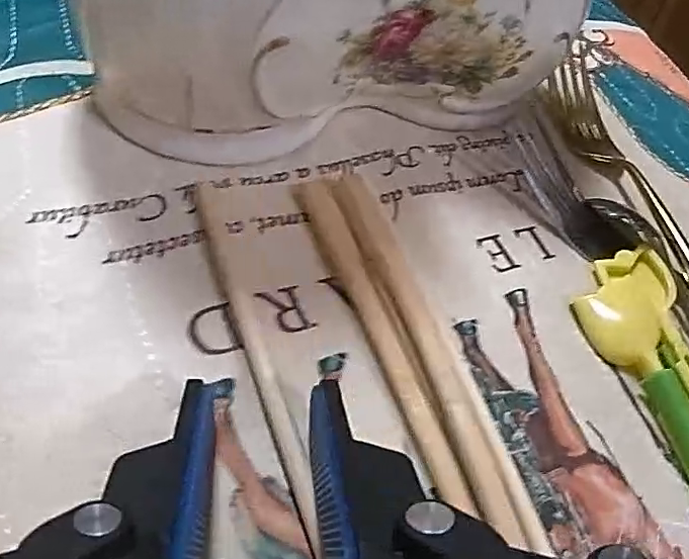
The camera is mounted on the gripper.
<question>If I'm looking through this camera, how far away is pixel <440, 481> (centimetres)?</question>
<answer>13.0 centimetres</answer>
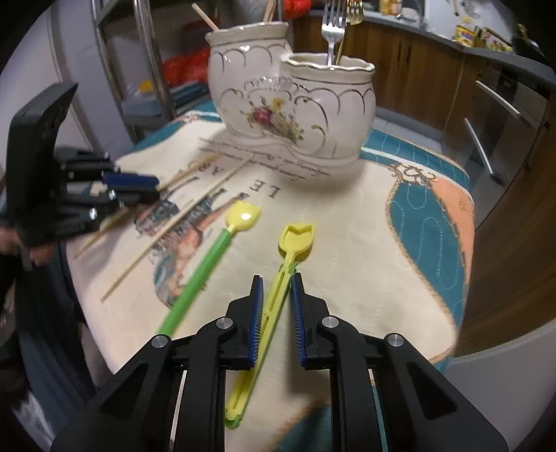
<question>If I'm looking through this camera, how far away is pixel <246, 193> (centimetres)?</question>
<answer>17.8 centimetres</answer>
